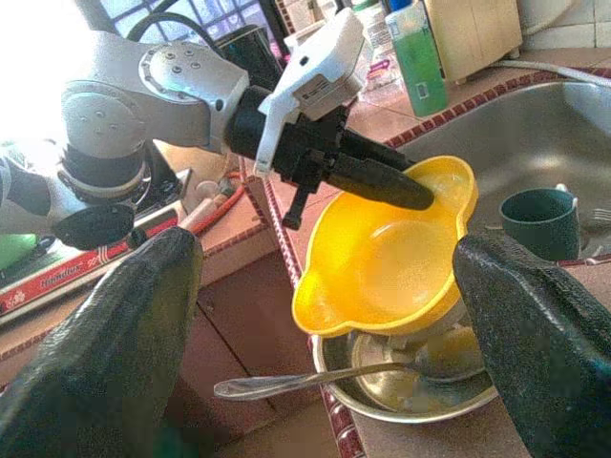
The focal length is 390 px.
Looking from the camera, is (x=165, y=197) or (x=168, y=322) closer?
(x=168, y=322)

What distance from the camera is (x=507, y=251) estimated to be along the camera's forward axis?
0.262 feet

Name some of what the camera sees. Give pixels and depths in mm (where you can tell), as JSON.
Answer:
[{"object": "spoon", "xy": [296, 381]}, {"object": "steel bowl", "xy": [418, 380], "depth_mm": 256}]

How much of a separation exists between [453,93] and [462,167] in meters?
0.492

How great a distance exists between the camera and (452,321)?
26.1cm

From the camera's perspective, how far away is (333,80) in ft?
0.636

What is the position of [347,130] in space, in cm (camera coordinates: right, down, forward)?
(3.0, -6.8, 28.3)

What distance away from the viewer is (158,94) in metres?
0.238

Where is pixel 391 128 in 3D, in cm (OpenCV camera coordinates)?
(14.9, -16.7, 67.8)

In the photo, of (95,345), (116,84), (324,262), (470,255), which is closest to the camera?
(95,345)

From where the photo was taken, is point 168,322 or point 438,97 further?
point 438,97

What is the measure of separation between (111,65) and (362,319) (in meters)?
0.229

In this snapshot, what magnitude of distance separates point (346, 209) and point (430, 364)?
127 mm

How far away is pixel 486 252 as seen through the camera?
83 millimetres

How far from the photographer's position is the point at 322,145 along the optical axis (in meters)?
0.238

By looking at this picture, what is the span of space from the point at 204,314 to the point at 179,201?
0.297m

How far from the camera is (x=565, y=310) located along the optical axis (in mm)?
63

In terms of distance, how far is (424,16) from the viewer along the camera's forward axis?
590mm
